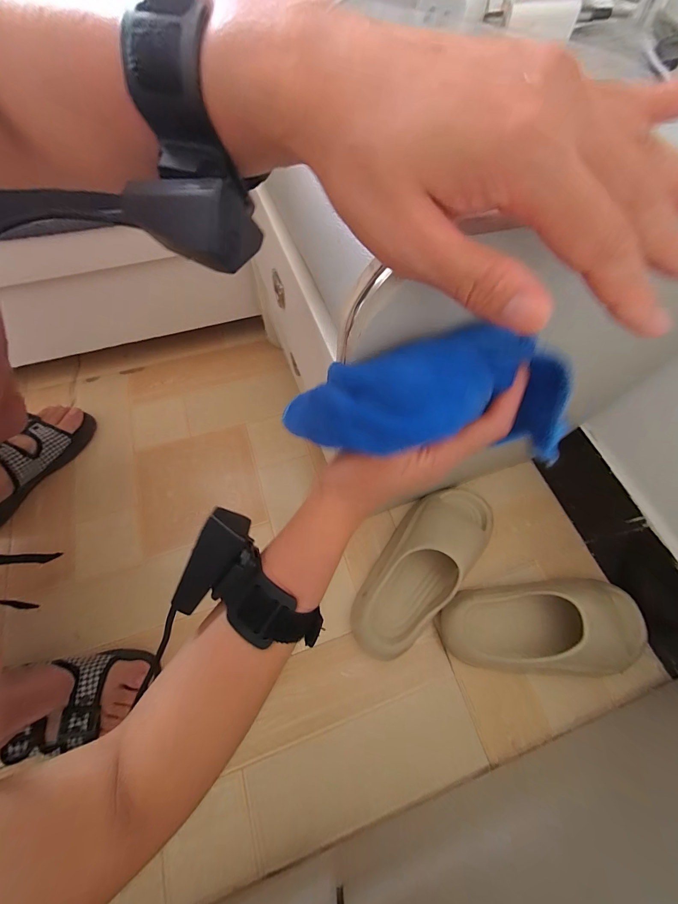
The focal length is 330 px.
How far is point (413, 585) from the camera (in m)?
0.446
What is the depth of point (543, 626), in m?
0.405
